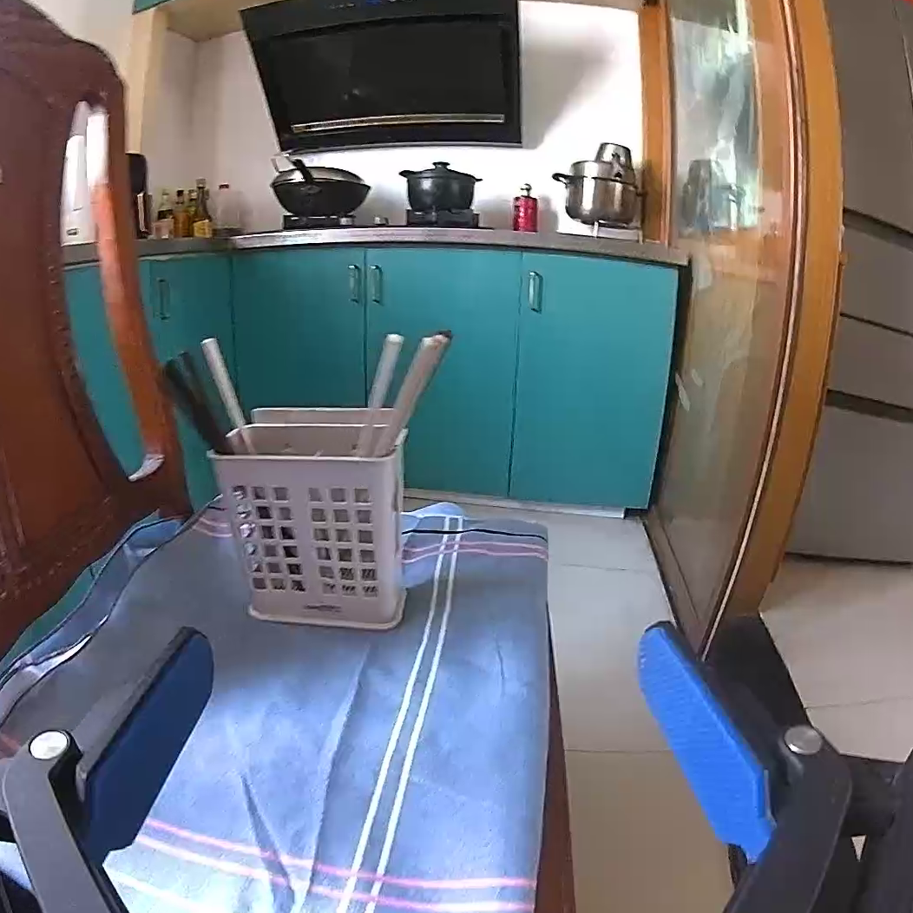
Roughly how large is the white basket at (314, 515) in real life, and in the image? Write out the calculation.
True size ≈ 17.8 cm
Opposite edges: (306, 409), (308, 623)
Apparent size = √((308 − 306)² + (623 − 409)²) = 214 px
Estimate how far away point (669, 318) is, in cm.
125.8
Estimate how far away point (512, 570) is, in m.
0.475
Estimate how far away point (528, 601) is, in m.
0.435
